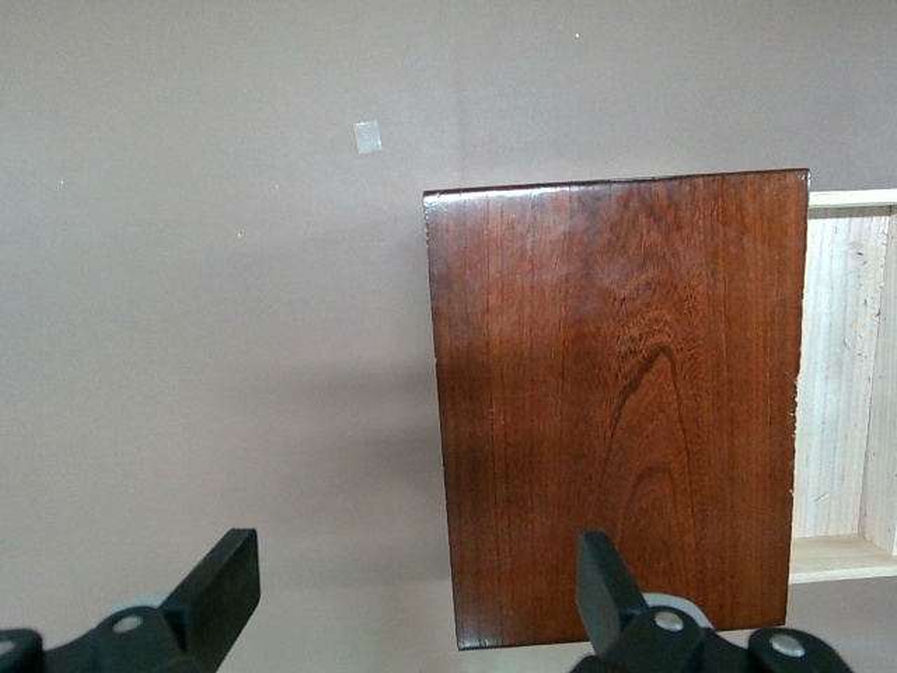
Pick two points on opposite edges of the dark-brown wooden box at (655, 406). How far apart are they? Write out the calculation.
True size: about 25.1 cm
Edge pixels: (440, 420), (794, 398)
Apparent size = sqrt((794 - 440)^2 + (420 - 398)^2) = 355 px
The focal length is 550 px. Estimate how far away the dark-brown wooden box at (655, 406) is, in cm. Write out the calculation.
Distance = focal length * true size / apparent size = 550 * 25.1 / 355 = 38.9 cm
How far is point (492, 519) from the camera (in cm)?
39.7
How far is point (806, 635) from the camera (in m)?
0.097
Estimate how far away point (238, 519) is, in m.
0.618
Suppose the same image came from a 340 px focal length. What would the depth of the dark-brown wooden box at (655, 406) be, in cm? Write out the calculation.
Distance = focal length * true size / apparent size = 340 * 25.1 / 355 = 24.0 cm
